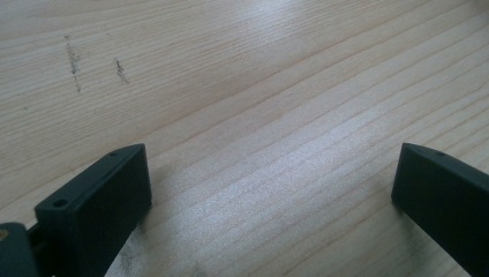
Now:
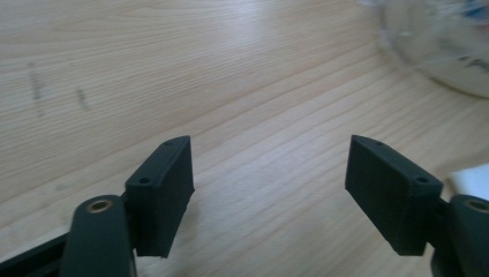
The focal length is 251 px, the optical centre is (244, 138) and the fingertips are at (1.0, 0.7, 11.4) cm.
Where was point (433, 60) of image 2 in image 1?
out of view
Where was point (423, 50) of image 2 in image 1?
out of view
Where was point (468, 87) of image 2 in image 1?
out of view
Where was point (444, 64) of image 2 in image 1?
out of view
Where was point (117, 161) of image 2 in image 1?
[161, 137]
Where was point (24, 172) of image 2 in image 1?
[64, 152]
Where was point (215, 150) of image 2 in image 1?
[276, 123]
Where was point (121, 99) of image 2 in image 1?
[163, 69]
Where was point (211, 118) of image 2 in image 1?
[267, 86]
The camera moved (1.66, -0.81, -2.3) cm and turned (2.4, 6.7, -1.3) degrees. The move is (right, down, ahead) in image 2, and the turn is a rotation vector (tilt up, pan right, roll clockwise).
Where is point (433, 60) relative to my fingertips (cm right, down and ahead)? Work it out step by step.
In image 1: out of view, so can't triangulate
Depth by eye: about 16.3 cm
Right of the camera = (x - centre x) * depth / focal length = (433 - 244) * 16.3 / 251 = 12.3 cm
Down from the camera = (y - centre y) * depth / focal length = (60 - 138) * 16.3 / 251 = -5.1 cm
From the fingertips = (right, down, depth) - fingertips = (12.3, -5.1, 16.3) - (1.0, 0.7, 11.4) = (11.3, -5.8, 4.9) cm
Between the fingers? no
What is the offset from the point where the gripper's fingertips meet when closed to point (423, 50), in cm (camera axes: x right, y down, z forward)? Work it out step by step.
In image 1: out of view, so can't triangulate
Depth by eye: about 15.8 cm
Right of the camera = (x - centre x) * depth / focal length = (423 - 244) * 15.8 / 251 = 11.3 cm
Down from the camera = (y - centre y) * depth / focal length = (50 - 138) * 15.8 / 251 = -5.5 cm
From the fingertips = (right, down, depth) - fingertips = (11.3, -5.5, 15.8) - (1.0, 0.7, 11.4) = (10.3, -6.2, 4.4) cm
Between the fingers? no
